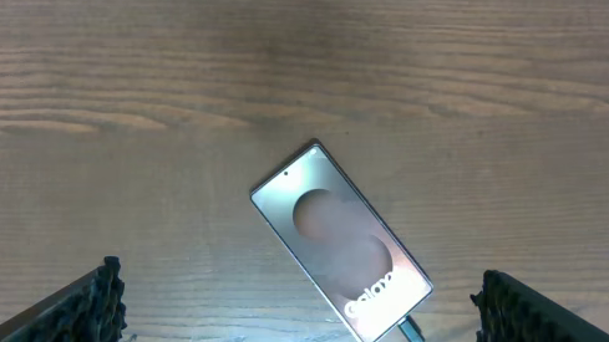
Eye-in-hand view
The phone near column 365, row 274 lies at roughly 345 mm from the camera.
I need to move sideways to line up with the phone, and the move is 46 mm right.
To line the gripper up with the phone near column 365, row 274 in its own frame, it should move 46 mm right and 175 mm down.
